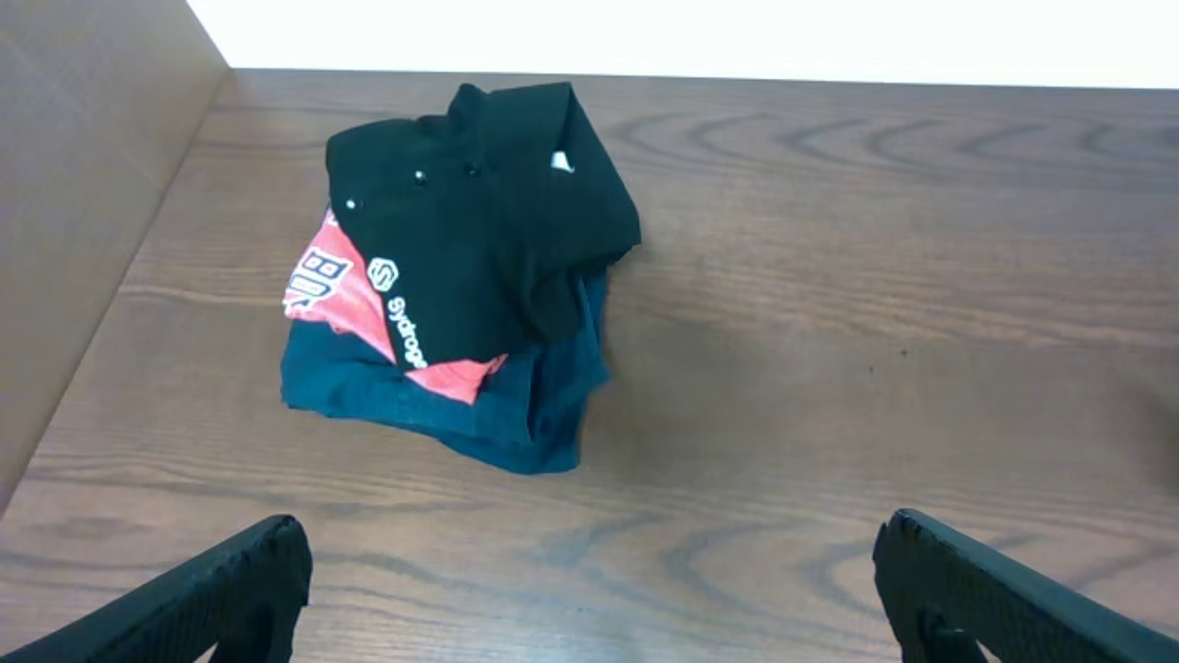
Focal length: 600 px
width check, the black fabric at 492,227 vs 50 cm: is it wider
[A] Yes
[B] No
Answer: B
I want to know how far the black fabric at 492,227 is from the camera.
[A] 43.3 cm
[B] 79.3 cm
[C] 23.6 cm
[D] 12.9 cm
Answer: A
